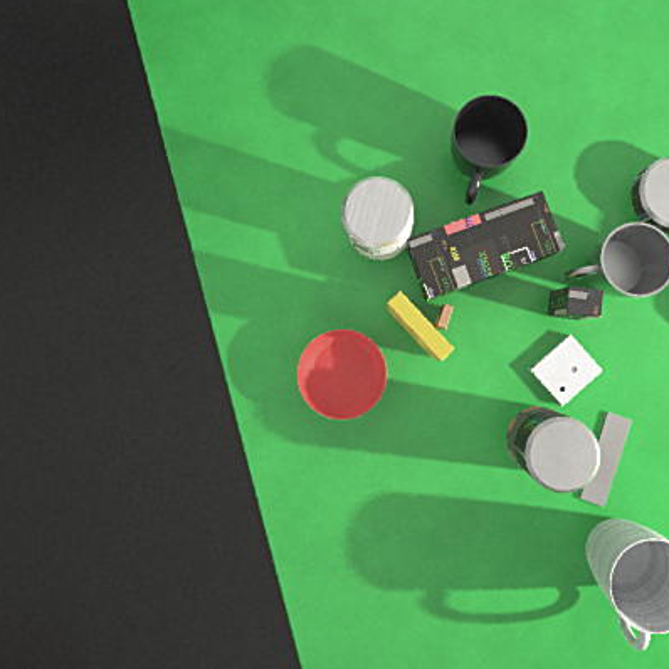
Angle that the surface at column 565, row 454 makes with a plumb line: 90 degrees
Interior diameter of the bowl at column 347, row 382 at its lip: 3.8 in
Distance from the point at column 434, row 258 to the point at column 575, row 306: 6.2 in
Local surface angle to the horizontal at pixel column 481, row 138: 0 degrees
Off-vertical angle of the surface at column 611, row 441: 89 degrees
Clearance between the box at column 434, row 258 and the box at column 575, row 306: 1.5 in
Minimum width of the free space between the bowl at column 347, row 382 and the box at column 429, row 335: 1.4 in
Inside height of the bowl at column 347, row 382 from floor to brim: 0.9 in
